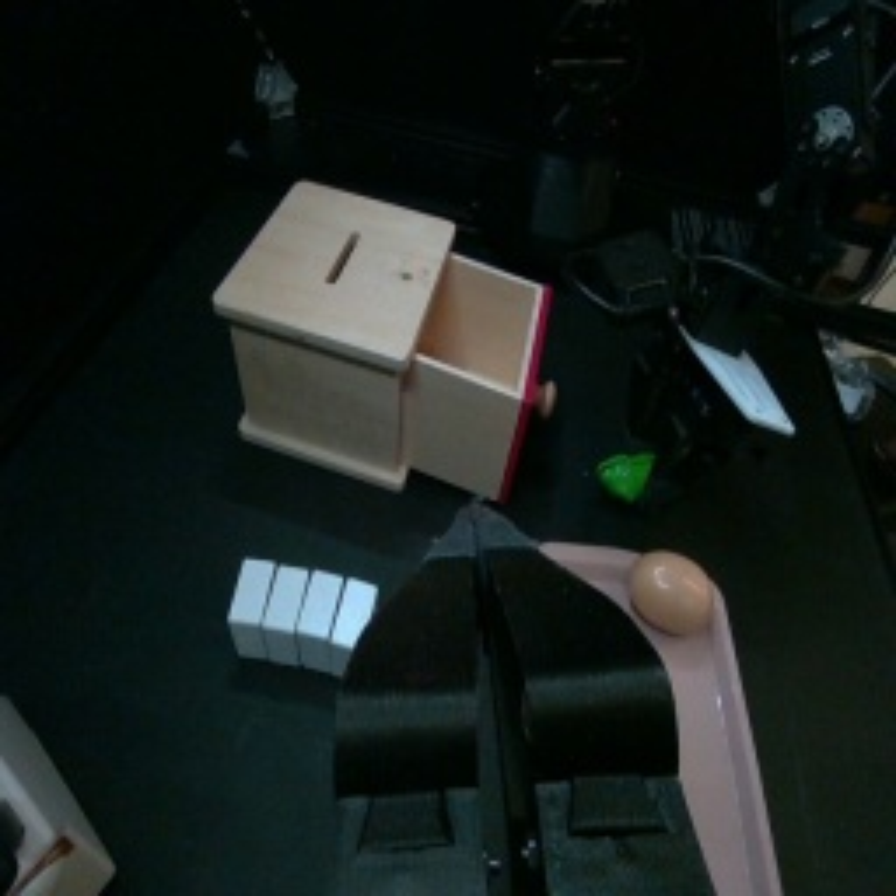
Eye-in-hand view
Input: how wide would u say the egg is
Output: Looks like 0.050 metres.
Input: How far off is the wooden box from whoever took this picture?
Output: The camera is 0.359 metres from the wooden box.
